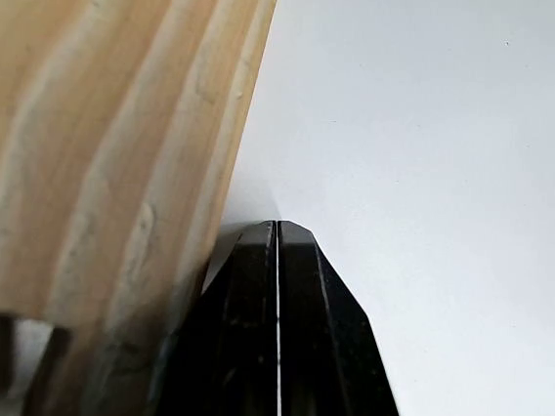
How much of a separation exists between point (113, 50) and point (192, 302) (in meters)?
0.07

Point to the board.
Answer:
(101, 124)

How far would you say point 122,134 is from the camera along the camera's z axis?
0.257 ft

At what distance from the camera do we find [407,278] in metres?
0.10

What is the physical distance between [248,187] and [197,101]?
31 millimetres

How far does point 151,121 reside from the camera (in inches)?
3.19

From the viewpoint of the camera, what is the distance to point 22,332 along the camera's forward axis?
0.196 ft

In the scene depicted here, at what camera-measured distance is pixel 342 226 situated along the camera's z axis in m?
0.10

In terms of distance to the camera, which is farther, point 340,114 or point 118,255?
point 340,114

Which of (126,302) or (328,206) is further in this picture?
(328,206)

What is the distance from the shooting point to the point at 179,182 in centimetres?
8.1

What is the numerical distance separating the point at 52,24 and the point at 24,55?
0.01 metres

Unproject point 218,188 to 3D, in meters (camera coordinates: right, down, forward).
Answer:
(-0.018, -0.006, 0.090)

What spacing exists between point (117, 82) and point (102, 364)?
0.07 meters

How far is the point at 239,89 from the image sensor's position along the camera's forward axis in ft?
0.33

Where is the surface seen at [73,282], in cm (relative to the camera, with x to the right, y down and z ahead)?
(-4.6, 1.7, 6.6)

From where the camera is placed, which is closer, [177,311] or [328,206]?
[177,311]

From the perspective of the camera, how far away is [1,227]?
6.2 cm
